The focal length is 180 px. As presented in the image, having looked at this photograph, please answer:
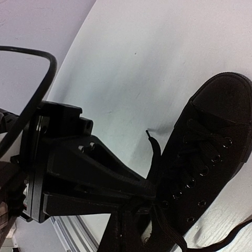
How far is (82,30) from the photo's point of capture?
0.524 meters

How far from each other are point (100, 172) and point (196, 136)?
98 millimetres

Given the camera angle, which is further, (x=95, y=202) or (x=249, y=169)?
(x=249, y=169)

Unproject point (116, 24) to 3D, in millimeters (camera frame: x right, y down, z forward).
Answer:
(-22, -244, 389)

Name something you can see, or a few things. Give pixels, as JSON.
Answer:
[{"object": "black cable", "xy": [43, 93]}]

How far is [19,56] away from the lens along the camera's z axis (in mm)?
482

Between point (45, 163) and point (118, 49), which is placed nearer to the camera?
point (45, 163)

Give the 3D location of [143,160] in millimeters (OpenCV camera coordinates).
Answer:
(25, 49, 256)

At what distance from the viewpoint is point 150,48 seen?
0.293 metres

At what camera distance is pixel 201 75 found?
0.218 metres

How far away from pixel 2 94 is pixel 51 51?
0.223 m

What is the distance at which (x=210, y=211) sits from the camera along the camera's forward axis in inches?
6.83

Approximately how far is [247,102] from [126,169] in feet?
0.410

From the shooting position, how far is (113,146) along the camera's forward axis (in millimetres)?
305

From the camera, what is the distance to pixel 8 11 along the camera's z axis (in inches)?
15.67

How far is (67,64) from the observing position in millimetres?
526

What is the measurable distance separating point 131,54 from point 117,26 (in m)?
0.121

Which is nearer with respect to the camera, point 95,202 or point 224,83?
point 95,202
